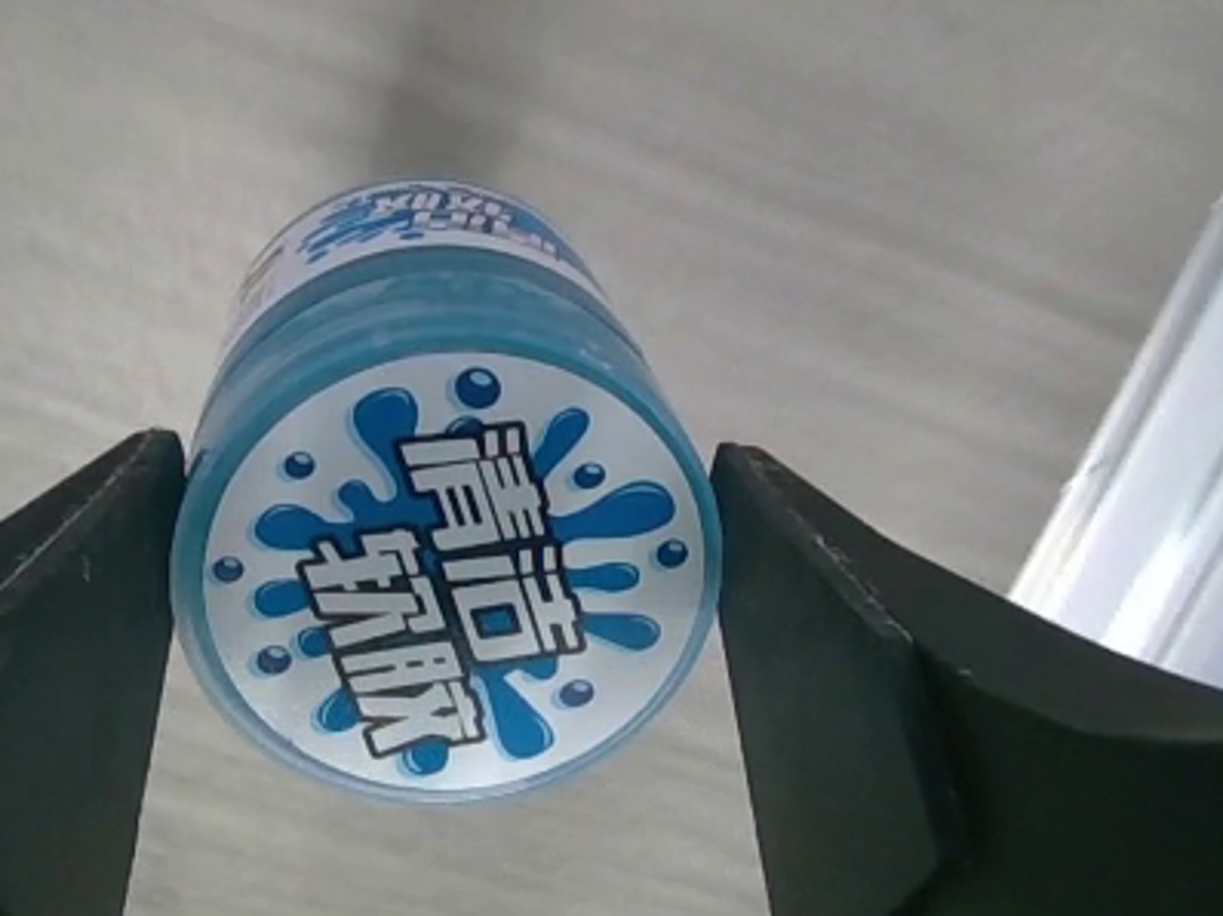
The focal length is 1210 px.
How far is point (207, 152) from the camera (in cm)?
28.3
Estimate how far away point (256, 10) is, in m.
0.28
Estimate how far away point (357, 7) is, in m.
0.28
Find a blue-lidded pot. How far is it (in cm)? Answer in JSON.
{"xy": [447, 564], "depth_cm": 13.7}
